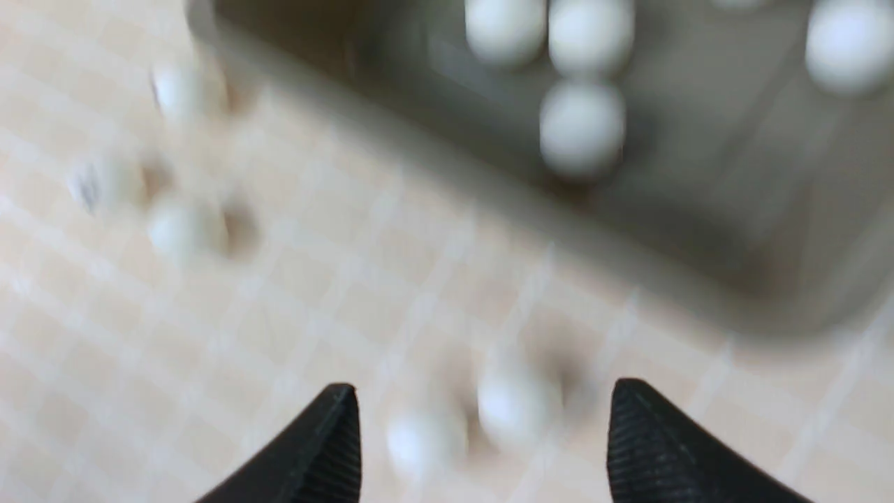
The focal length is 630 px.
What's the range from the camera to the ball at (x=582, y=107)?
11.2 in or so.
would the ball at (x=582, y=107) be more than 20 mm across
Yes
